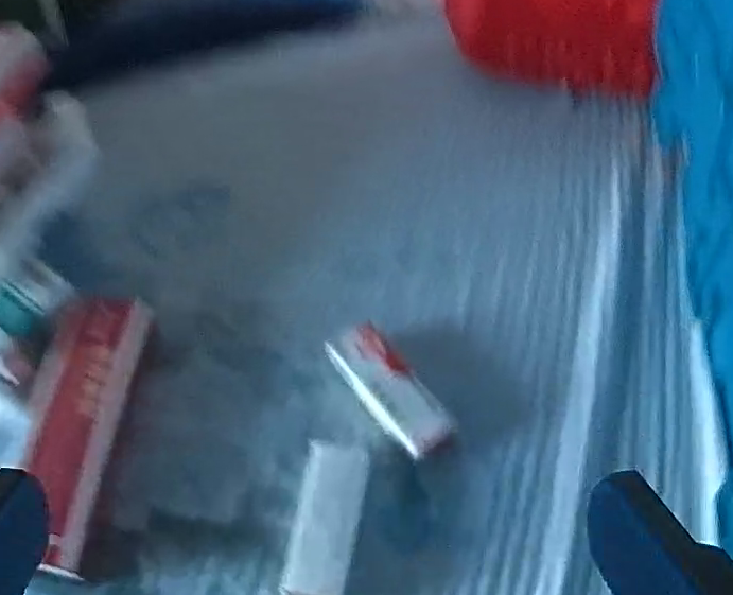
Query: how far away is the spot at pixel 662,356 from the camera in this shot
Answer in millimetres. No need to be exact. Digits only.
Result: 332
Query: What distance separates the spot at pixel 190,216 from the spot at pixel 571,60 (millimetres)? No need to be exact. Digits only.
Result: 302
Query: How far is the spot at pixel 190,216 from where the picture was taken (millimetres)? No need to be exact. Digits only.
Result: 351
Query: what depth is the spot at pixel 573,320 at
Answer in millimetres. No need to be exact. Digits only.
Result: 347
